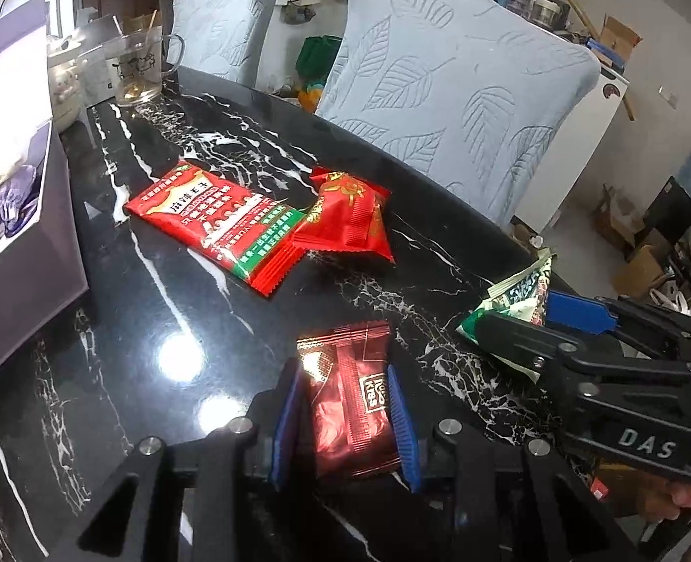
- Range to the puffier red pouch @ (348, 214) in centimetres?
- 15.2 cm
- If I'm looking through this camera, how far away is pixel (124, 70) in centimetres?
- 24.0 cm
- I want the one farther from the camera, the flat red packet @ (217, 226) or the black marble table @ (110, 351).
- the flat red packet
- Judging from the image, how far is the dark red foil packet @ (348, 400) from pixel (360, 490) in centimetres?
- 3.9 cm
